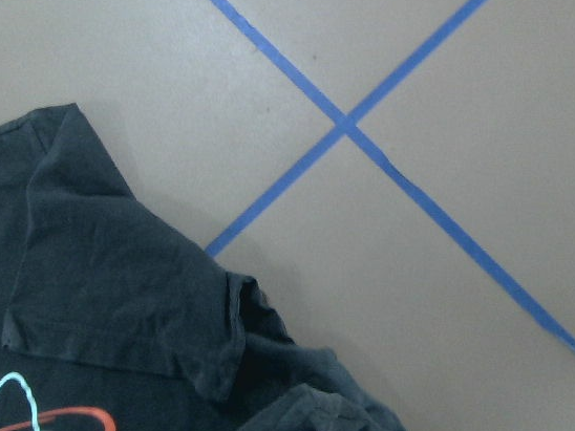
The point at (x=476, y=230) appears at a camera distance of 0.34 metres.
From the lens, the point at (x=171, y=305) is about 0.34 metres away.
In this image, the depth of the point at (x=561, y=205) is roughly 0.34 metres.
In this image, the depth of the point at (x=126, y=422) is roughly 0.34 metres.
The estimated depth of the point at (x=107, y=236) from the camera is 0.35 metres.
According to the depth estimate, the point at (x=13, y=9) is 0.43 metres from the camera.
